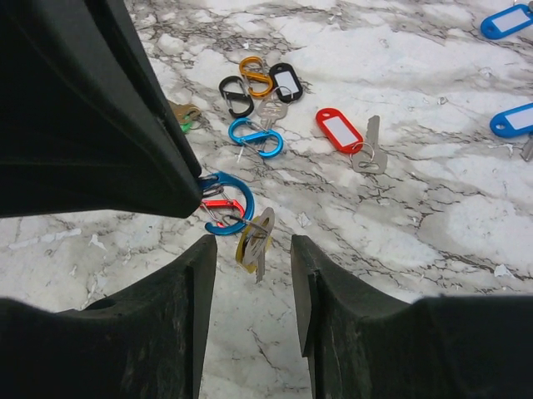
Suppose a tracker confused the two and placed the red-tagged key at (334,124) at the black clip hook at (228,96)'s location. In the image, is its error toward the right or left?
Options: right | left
left
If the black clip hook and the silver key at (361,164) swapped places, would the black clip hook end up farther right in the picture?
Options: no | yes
yes
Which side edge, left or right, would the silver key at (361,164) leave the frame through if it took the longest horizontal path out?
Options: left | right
left
